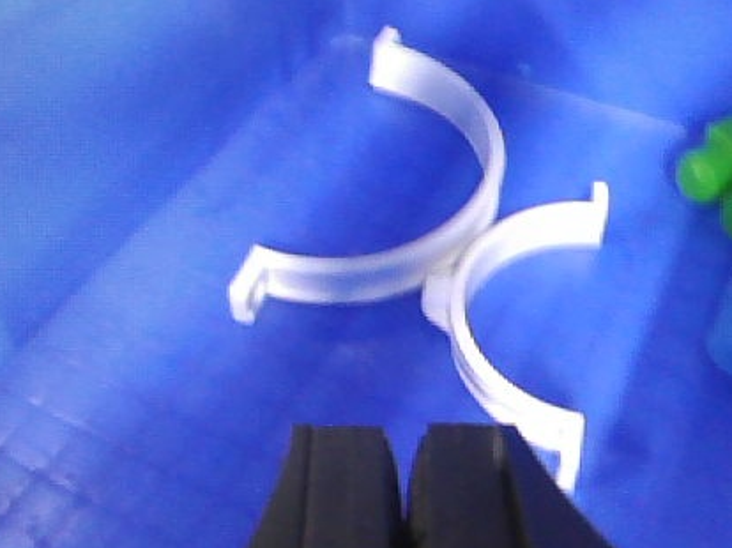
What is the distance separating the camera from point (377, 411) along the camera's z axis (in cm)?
35.2

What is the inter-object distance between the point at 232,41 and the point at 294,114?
5.3 centimetres

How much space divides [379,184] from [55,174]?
0.504 ft

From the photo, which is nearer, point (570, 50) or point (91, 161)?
point (91, 161)

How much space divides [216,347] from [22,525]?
97 millimetres

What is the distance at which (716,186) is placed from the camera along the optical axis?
40.3 cm

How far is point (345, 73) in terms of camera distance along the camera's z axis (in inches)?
18.59

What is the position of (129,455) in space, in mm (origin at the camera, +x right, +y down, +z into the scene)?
(-89, 69, 337)

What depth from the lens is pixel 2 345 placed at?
35.3 centimetres

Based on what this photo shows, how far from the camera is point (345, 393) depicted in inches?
14.07

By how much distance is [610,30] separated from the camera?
0.431 metres

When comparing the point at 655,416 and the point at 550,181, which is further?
the point at 550,181

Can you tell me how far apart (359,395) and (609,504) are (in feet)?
0.344

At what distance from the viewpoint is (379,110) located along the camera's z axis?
0.462m

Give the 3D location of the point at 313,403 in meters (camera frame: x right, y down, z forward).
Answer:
(-0.021, 0.053, 0.354)

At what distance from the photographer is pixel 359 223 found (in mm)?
413

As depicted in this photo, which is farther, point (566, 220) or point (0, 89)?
point (566, 220)

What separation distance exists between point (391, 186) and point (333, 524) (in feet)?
1.144

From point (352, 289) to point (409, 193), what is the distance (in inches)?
2.67

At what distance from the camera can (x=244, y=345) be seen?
370mm

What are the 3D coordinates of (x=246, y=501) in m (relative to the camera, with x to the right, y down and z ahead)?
(-0.044, 0.083, 0.324)
